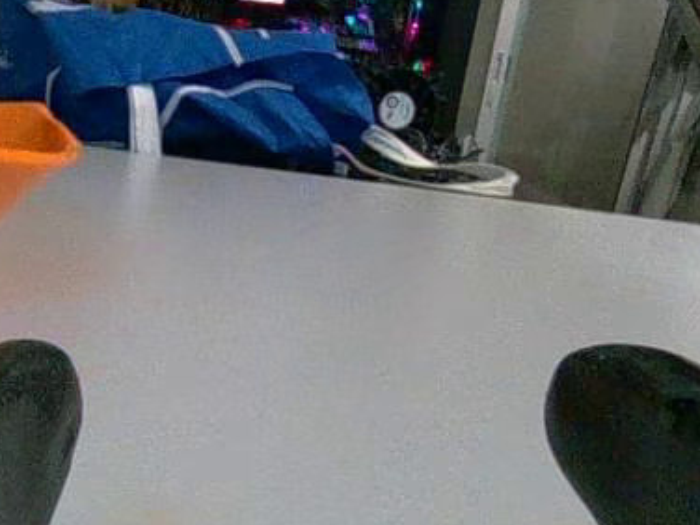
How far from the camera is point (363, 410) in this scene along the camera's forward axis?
21.8cm

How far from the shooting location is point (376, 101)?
0.983m

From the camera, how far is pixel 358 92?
0.766 metres

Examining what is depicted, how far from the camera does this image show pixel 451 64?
3.881ft

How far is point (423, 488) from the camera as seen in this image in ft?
0.595

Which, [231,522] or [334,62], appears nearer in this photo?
[231,522]

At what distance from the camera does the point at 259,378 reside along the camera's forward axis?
0.748ft

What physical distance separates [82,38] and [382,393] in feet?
1.805

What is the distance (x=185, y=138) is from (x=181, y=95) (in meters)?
0.039

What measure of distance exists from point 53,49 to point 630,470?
26.84 inches

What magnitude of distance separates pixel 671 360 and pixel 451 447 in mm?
118

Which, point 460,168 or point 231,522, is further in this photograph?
point 460,168

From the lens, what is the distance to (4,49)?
71.5 cm

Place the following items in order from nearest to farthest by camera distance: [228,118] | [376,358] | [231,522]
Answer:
1. [231,522]
2. [376,358]
3. [228,118]

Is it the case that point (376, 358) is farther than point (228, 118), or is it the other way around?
point (228, 118)

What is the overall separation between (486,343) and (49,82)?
0.544 metres

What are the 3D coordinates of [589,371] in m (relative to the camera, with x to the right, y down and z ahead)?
(0.029, 0.014, 0.098)

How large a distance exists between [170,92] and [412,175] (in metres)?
0.251

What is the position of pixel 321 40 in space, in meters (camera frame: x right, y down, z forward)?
(-0.031, -0.219, 0.772)

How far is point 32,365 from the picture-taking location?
3.25 inches

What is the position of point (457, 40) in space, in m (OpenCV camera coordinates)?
(0.154, -0.325, 1.173)

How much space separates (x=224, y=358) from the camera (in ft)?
0.788

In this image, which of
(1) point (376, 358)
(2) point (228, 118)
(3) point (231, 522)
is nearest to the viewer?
(3) point (231, 522)
